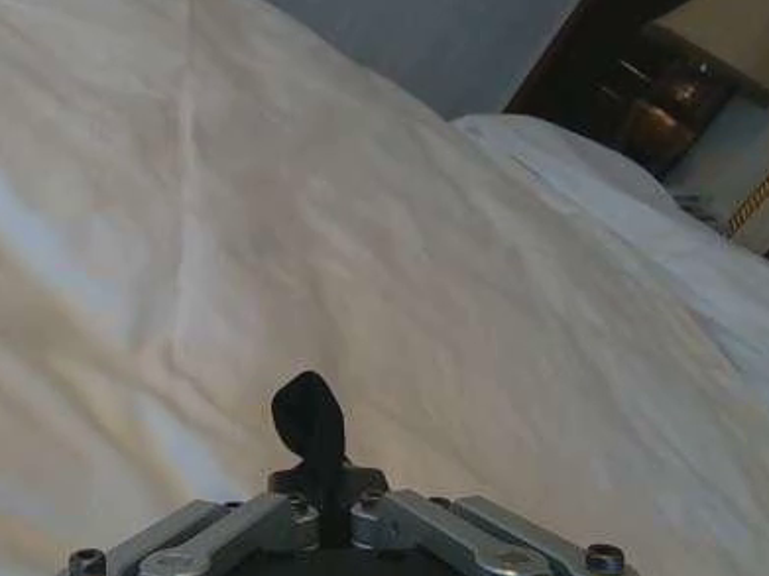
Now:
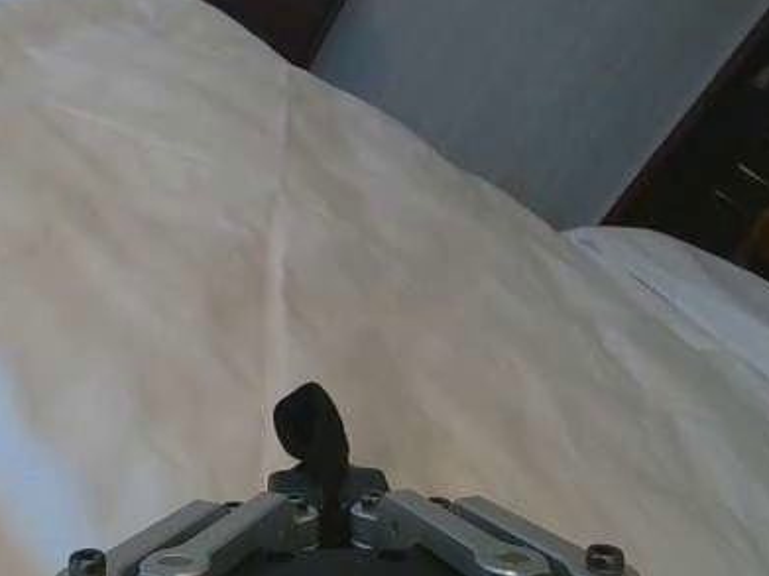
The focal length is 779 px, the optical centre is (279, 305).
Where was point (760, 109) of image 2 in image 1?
[638, 5]
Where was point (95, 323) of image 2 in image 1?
[52, 146]
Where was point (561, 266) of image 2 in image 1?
[438, 141]
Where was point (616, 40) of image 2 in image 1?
out of view
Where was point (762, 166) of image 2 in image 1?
[640, 60]
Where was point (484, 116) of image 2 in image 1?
[384, 18]
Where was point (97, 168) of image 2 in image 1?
[32, 44]
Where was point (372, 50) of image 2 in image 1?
out of view
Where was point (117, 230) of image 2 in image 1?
[56, 89]
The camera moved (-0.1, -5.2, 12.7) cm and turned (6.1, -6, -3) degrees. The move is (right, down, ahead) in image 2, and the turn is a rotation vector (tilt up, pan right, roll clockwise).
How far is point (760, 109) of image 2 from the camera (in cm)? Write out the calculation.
Match in image 1: (638, 5)
Lens distortion: small
With the camera's turn undone = (638, 5) rotated by (-6.1, 6, 3) degrees = (741, 104)
Parallax in x = 741 - 760 = -19 px
Pixels from centre = 741 - 279 = 462 px
Depth = (focal length * move right - pixels from centre * move ahead) / parallax = (779 * (-0.1) - 462 * 12.7) / (-19) = (-77.9 - 5867.4) / (-19) = -5945.3 / (-19) = 312.9 cm
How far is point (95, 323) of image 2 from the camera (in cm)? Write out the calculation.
Match in image 1: (52, 146)
Lens distortion: small
With the camera's turn undone = (52, 146) rotated by (-6.1, 6, 3) degrees = (147, 225)
Parallax in y = 225 - 323 = -98 px
Pixels from centre = 225 - 305 = -80 px
Depth = (focal length * move down - pixels from centre * move ahead) / parallax = (779 * (-5.2) - (-80) * 12.7) / (-98) = (-4050.8 - (-1016)) / (-98) = -3034.8 / (-98) = 31.0 cm
